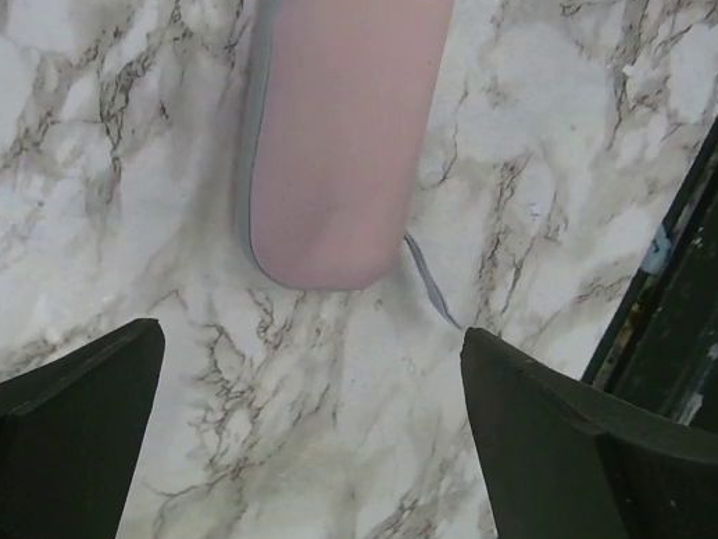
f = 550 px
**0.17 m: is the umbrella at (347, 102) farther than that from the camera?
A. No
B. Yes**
B

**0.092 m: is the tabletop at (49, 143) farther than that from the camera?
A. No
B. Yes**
B

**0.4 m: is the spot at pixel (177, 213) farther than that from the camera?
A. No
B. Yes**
A

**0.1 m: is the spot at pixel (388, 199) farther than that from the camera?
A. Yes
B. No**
A

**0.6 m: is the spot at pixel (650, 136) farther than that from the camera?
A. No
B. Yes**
A

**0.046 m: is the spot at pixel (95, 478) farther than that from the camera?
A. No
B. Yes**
B

